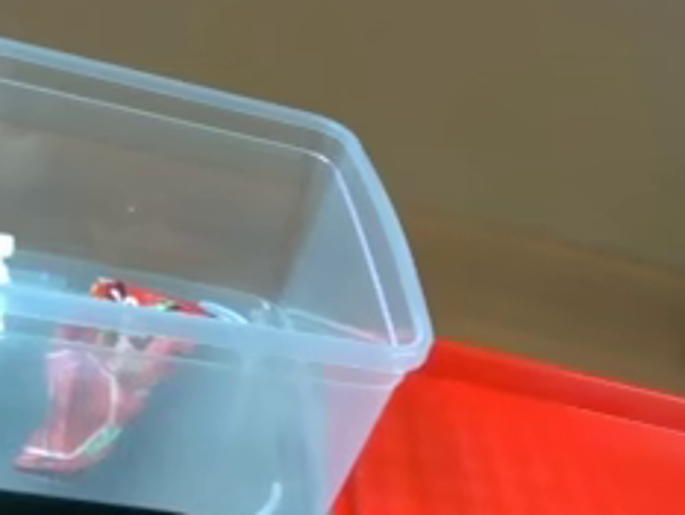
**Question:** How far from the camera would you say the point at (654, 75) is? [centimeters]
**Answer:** Around 63.8 centimeters.

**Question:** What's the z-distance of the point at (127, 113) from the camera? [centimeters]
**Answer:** About 41.3 centimeters.

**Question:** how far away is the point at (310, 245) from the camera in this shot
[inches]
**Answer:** Close to 17.2 inches.

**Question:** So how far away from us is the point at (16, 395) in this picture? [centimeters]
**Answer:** Roughly 27.2 centimeters.

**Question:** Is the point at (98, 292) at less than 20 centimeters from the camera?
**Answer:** No

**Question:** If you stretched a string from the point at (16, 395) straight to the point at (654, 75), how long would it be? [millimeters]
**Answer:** Around 501 millimeters, point to point.

